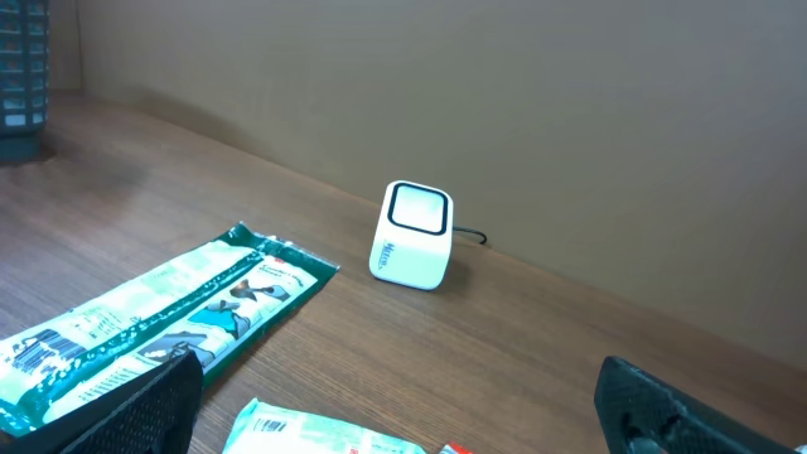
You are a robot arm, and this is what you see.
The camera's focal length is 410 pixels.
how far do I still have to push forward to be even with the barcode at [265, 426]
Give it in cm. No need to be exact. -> Something like 11 cm.
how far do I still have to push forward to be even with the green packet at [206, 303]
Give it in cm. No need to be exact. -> Something like 22 cm.
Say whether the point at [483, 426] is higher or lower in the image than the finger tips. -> The point at [483, 426] is lower in the image.
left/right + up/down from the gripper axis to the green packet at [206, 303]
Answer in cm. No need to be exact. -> To center the green packet at [206, 303] on the tool axis, the gripper moves 17 cm left and 14 cm down.
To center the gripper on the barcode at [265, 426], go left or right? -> Confirmed: left.
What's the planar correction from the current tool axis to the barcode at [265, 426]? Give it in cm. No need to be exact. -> In the gripper's own frame, pointing the fingers straight at the barcode at [265, 426] calls for a shift of 8 cm left and 15 cm down.
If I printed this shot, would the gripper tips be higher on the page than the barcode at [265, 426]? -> Yes.
